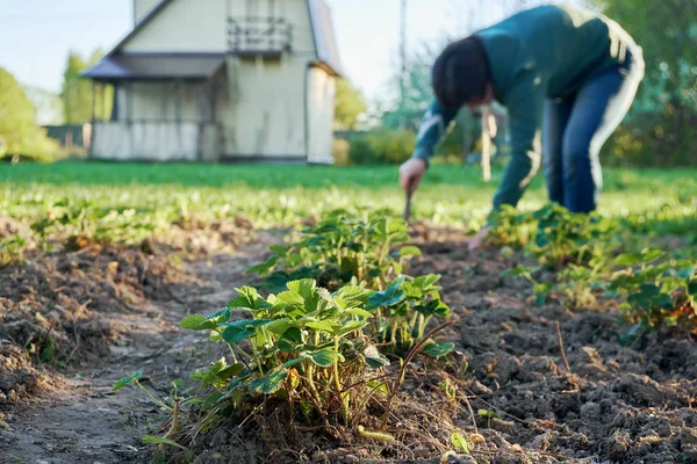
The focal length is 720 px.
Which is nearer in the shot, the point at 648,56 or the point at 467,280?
the point at 467,280

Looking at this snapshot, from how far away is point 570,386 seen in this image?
2107mm

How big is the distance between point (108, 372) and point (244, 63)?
64.5 ft

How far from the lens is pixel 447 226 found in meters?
5.38

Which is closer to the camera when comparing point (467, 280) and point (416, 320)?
point (416, 320)

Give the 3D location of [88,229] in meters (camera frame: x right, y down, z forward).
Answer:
(-1.30, -0.01, 3.62)

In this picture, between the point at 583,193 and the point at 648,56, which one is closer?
the point at 583,193

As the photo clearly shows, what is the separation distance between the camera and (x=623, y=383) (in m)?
2.09

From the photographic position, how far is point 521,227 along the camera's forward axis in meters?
4.38

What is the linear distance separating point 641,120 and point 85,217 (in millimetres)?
18430

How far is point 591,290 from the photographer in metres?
3.57

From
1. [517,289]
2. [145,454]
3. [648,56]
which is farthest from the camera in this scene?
[648,56]

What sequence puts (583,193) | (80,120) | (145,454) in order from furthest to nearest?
(80,120), (583,193), (145,454)

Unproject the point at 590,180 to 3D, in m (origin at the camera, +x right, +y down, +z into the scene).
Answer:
(1.46, -0.31, 4.35)

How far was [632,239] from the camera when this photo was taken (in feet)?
15.3

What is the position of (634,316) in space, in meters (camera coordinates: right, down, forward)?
(1.10, 0.32, 2.77)

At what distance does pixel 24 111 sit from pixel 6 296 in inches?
790

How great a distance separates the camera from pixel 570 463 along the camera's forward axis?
5.36 ft

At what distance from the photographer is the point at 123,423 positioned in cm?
185

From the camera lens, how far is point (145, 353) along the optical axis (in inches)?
101

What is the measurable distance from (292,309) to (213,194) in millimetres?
5910

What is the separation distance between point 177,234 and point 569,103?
2.68 meters

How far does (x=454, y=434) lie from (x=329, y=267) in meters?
1.22
